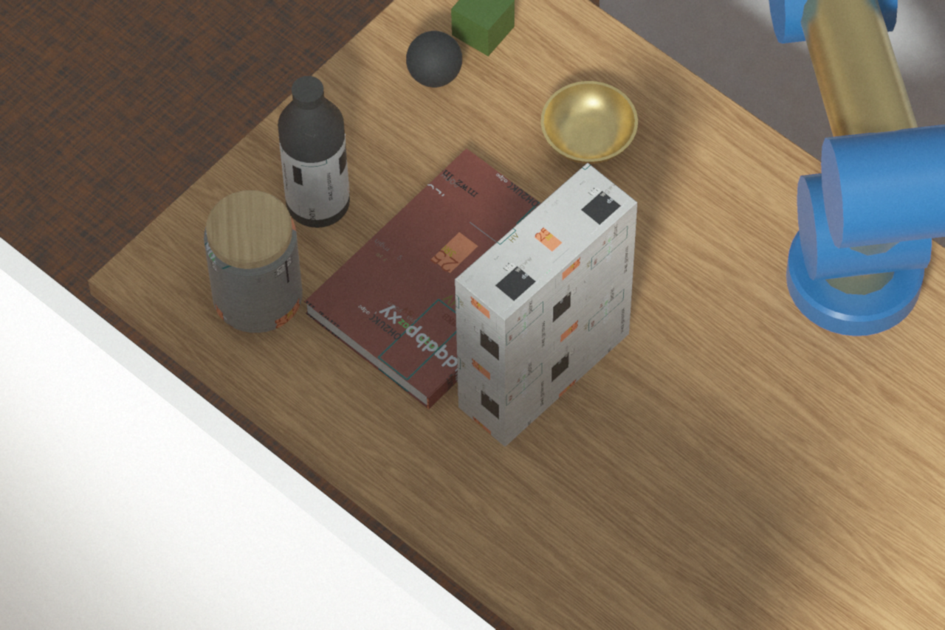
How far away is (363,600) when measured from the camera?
97.20 inches

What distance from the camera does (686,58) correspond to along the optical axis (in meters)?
3.776

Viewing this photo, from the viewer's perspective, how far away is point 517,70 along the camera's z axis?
3.319 meters

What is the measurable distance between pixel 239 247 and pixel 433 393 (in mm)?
231

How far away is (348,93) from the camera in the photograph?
3.306 meters

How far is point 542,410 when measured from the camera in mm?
3112

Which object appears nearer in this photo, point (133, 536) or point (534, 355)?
point (133, 536)

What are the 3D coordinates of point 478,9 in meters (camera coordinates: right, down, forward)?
(0.006, -0.306, 3.301)

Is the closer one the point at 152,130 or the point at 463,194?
the point at 463,194

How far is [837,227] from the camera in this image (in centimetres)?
292.7

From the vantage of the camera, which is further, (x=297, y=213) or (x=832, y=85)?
(x=297, y=213)

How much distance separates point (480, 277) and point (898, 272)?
46.3 cm

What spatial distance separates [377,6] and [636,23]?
1.588 ft

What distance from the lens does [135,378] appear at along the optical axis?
2485 millimetres

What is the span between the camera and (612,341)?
123.52 inches

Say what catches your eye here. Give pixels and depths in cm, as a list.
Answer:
- bowl (589, 122): 328.1 cm
- ball (434, 59): 326.4 cm

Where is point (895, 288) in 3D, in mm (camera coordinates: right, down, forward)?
(404, -25, 3143)
